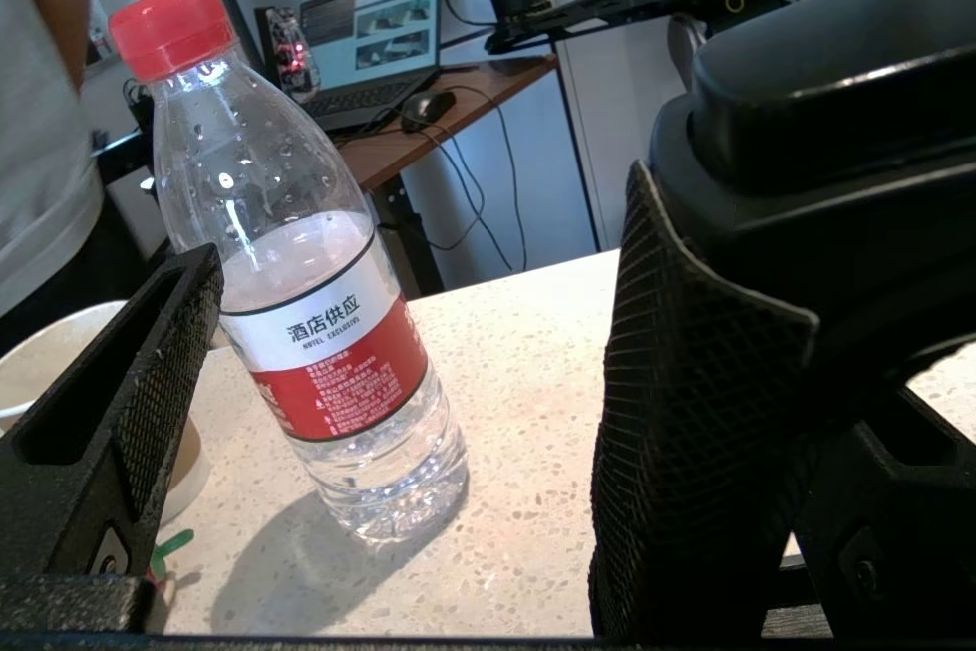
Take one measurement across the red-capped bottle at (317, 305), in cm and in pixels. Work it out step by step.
Physical span ≈ 21.2 cm
Edges: (142, 0), (442, 522)
Span in the image = √((442 − 142)² + (522 − 0)²) = 602 px
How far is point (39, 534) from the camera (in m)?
0.067
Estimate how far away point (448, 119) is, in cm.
93.3
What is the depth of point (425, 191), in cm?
165.5
